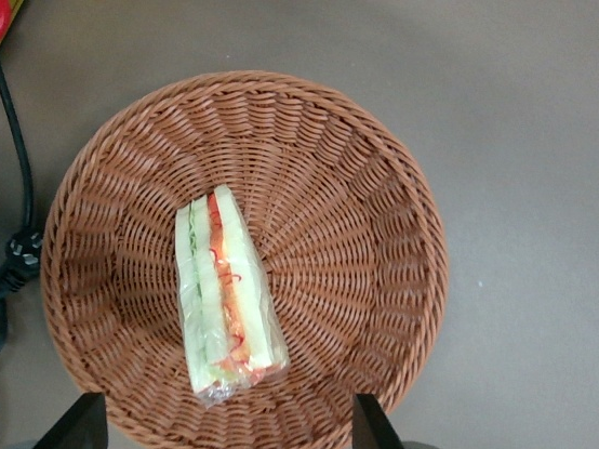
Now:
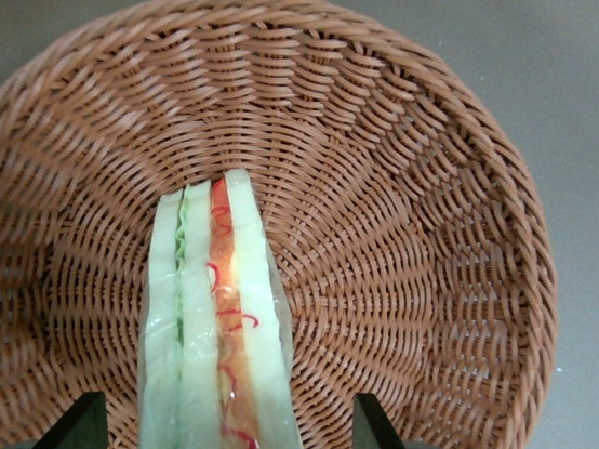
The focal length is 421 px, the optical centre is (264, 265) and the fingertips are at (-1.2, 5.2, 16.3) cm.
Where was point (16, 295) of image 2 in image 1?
[99, 288]
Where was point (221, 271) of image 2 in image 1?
[217, 252]
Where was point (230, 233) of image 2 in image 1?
[221, 228]
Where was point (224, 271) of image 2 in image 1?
[219, 251]
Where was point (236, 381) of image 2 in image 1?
[231, 310]
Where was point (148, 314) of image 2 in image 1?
[180, 283]
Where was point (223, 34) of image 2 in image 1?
[197, 103]
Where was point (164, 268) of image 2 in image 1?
[185, 256]
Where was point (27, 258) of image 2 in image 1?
[101, 263]
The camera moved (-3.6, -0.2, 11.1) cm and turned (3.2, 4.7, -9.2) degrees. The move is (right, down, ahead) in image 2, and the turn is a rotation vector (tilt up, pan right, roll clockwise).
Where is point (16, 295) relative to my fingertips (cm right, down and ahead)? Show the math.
In image 1: (99, 288)
Lens distortion: small
Corrected for the turn = (99, 288) rotated by (-3.2, -4.7, 9.2) degrees = (54, 282)
Parallax in x = 54 - 16 = 38 px
Pixels from centre = 54 - 264 = -210 px
Depth = (focal length × move right - pixels from centre × move ahead) / parallax = (421 × (-3.6) - (-210) × 11.1) / 38 = (-1515.6 - (-2331)) / 38 = 815.4 / 38 = 21.5 cm
Right of the camera ≈ -12.8 cm
Down from the camera ≈ 1.6 cm
From the fingertips = (right, down, depth) - fingertips = (-12.8, 1.6, 21.5) - (-1.2, 5.2, 16.3) = (-11.6, -3.6, 5.2) cm
Between the fingers? no
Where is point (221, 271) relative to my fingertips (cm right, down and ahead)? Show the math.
In image 1: (217, 252)
Lens distortion: small
Corrected for the turn = (217, 252) rotated by (-3.2, -4.7, 9.2) degrees = (183, 265)
Parallax in x = 183 - 221 = -38 px
Pixels from centre = 183 - 264 = -81 px
Depth = (focal length × move right - pixels from centre × move ahead) / parallax = (421 × (-3.6) - (-81) × 11.1) / (-38) = (-1515.6 - (-899.1)) / (-38) = -616.5 / (-38) = 16.2 cm
Right of the camera = (x - centre x) × depth / focal length = (221 - 264) × 16.2 / 421 = -1.7 cm
Down from the camera = (y - centre y) × depth / focal length = (271 - 265) × 16.2 / 421 = 0.2 cm
From the fingertips = (right, down, depth) - fingertips = (-1.7, 0.2, 16.2) - (-1.2, 5.2, 16.3) = (-0.5, -5.0, -0.1) cm
Between the fingers? no
